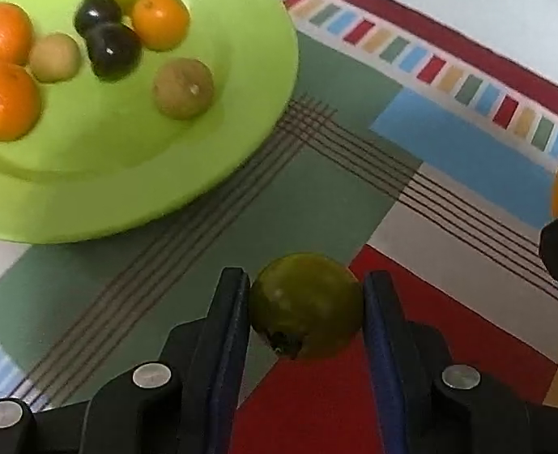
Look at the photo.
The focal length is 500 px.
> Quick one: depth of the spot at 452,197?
I'd say 8.7 in.
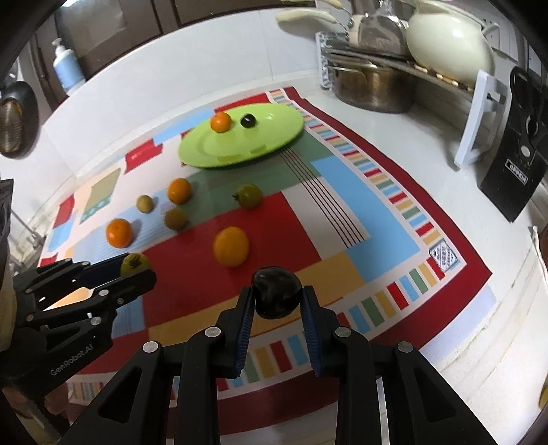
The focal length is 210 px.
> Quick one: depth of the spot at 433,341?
I'd say 4.8 in.
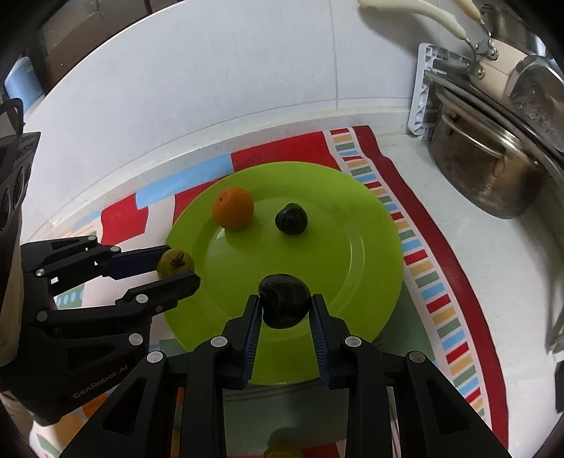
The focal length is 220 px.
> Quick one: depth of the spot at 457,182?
I'd say 8.2 in.
